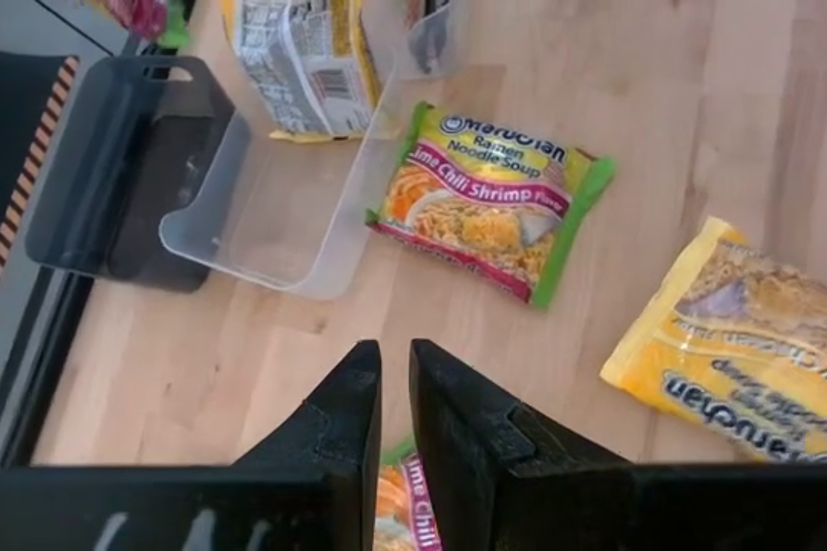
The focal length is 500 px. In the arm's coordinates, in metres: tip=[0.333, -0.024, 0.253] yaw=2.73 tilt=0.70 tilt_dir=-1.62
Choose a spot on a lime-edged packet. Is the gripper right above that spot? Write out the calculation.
Lime-edged packet: pixel (490, 202)
Spot straight below the gripper: (475, 410)
Gap right in the image ~ 0.022 m
Gap up in the image ~ 0.139 m
Image right, in the arm's axes = (cos(yaw), sin(yaw)) = (cos(2.73), sin(2.73)) = (-0.916, 0.400)
Image up, in the arm's axes = (-sin(yaw), cos(yaw)) = (-0.400, -0.916)
Move = gap right * image right + gap up * image up = 0.022 * (-0.916, 0.400) + 0.139 * (-0.400, -0.916) = (-0.076, -0.119) m
New position = tip + move = (0.333, -0.024) + (-0.076, -0.119) = (0.257, -0.143) m
Length of the move = sqrt((-0.076)**2 + (-0.119)**2) = 0.141 m
Lined up (within 0.02 m)? 0.141 >= 0.02, so no
